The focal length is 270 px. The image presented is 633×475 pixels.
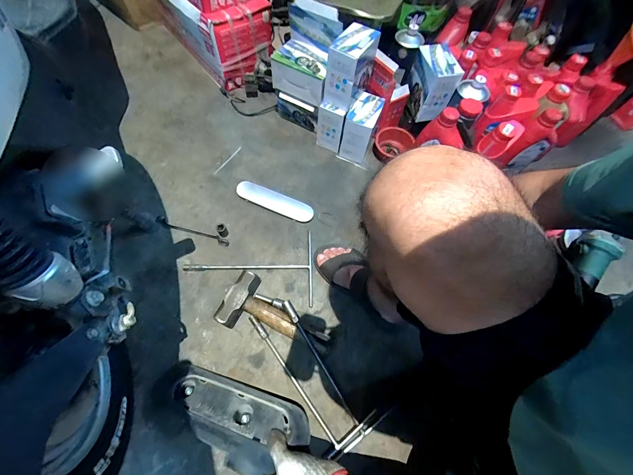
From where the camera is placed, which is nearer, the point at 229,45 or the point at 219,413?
the point at 219,413

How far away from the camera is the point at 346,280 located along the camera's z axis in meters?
0.633

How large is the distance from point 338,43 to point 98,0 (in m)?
1.237

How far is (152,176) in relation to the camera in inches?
30.85

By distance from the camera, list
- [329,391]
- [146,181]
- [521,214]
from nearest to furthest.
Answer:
[521,214] < [329,391] < [146,181]

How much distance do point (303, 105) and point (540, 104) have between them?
0.634m

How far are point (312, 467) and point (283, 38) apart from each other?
1.229 meters

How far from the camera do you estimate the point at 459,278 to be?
0.677 ft

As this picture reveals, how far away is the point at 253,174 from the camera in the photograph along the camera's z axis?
799 mm

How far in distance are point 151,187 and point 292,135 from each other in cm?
44.9

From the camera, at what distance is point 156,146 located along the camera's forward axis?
2.699 feet

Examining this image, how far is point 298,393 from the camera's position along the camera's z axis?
1.856ft

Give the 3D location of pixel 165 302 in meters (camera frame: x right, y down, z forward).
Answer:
(-0.356, 0.154, 0.644)

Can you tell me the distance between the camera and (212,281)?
25.63 inches

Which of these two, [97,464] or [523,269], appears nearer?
[523,269]

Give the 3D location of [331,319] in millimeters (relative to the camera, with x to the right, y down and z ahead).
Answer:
(34, 190, 634)

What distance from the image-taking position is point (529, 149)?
72.8 cm

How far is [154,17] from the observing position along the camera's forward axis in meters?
1.090

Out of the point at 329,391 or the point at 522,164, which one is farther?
the point at 522,164

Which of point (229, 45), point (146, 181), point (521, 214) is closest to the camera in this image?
point (521, 214)

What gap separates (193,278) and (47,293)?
0.385 metres

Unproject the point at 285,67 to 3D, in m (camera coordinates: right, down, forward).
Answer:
(-0.085, -0.458, 0.737)

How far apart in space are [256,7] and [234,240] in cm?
75.2
